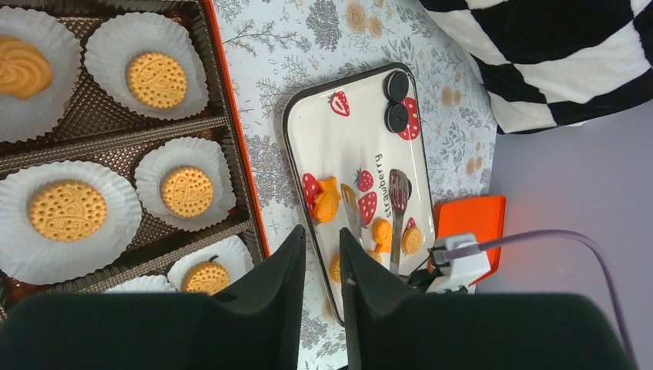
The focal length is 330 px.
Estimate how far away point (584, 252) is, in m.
0.721
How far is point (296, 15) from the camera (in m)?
0.391
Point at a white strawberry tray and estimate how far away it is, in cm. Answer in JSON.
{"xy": [343, 146], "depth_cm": 46.3}
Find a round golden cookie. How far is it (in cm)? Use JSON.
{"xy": [68, 206], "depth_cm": 25.6}
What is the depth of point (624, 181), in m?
0.670
